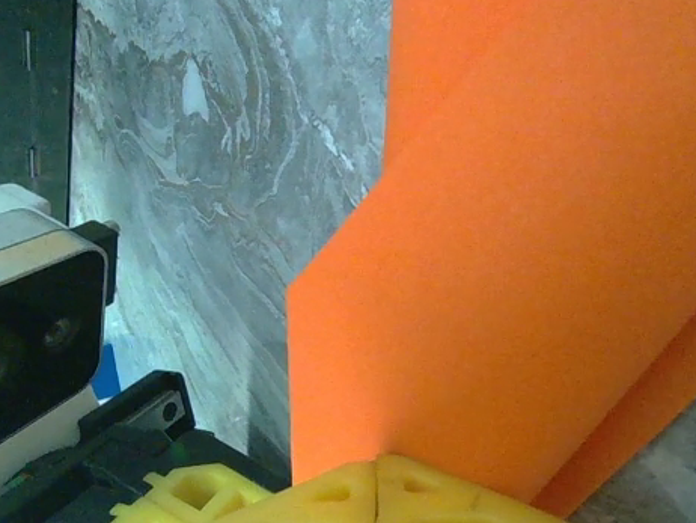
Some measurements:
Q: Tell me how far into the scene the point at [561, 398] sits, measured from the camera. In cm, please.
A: 6.9 centimetres.
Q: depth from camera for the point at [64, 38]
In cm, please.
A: 30.1 centimetres.
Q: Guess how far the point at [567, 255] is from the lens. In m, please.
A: 0.063 metres.
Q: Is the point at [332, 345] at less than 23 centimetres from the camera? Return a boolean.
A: True
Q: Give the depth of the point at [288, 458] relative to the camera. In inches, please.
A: 6.6 inches.
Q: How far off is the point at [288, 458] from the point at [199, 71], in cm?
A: 11.6 centimetres.
